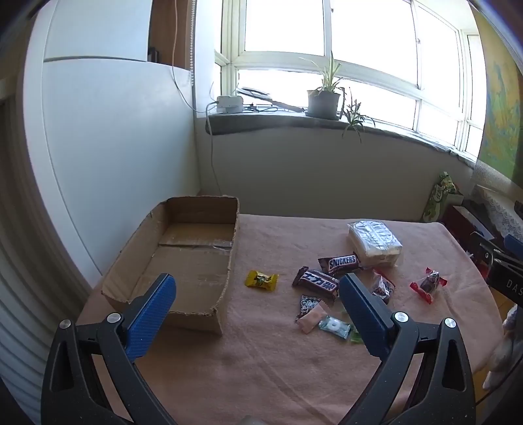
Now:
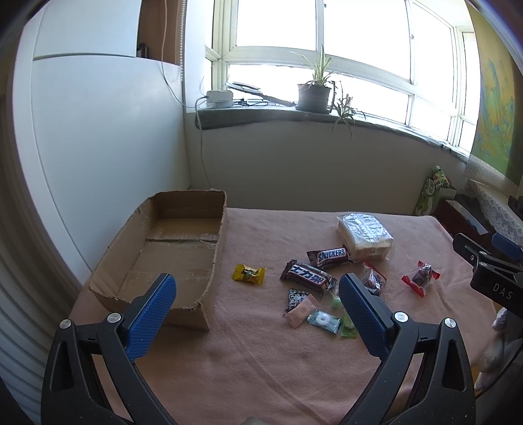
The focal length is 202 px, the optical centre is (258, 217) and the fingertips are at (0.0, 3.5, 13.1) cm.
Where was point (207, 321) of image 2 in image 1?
[220, 326]
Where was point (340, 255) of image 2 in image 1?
[351, 262]
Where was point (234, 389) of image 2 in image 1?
[246, 392]
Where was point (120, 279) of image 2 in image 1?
[132, 283]
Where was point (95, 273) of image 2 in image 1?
[107, 277]
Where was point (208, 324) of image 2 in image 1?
[221, 329]
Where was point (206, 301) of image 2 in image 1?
[221, 307]
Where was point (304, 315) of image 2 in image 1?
[315, 321]
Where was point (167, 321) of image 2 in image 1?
[177, 324]
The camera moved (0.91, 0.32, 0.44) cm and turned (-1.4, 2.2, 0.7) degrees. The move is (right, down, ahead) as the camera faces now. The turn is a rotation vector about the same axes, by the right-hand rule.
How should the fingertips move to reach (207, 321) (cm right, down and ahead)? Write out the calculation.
Same point in image 1: (220, 326)
Lens distortion: too large to triangulate
Depth by eye ≈ 20.7 cm
Right of the camera ≈ -5.9 cm
Down from the camera ≈ 12.1 cm
Offset = (right, down, depth) − fingertips = (-5.9, 12.1, 20.7) − (0.0, 3.5, 13.1) = (-5.9, 8.6, 7.6) cm
Between the fingers? no
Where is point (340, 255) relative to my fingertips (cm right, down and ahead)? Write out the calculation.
Same point in image 1: (351, 262)
Lens distortion: small
With the camera's turn undone = (351, 262) rotated by (1.4, -2.2, -0.7) degrees = (342, 255)
Shift in x = 342 − 340 = 2 px, too small to triangulate
Depth by eye ≈ 31.2 cm
Right of the camera ≈ 13.7 cm
Down from the camera ≈ 6.3 cm
Offset = (right, down, depth) − fingertips = (13.7, 6.3, 31.2) − (0.0, 3.5, 13.1) = (13.7, 2.8, 18.1) cm
Between the fingers? no
